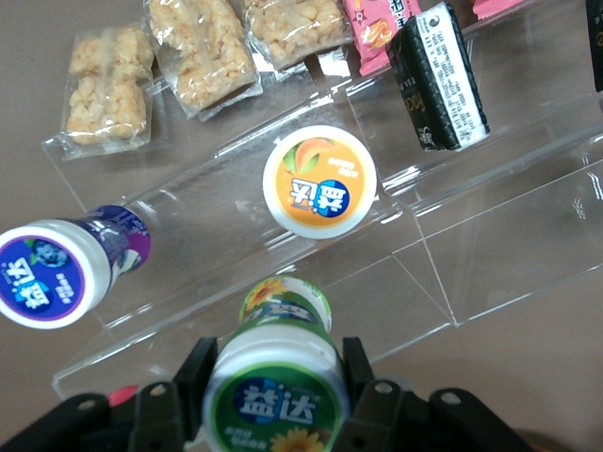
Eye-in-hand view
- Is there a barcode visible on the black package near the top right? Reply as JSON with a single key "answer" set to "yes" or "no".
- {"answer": "yes"}
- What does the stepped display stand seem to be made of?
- Clear plastic, probably acrylic
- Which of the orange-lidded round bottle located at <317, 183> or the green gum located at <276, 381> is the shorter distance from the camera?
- The green gum.
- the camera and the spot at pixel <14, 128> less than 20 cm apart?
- no
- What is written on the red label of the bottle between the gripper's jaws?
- The label is green, not red; it reads 益达.
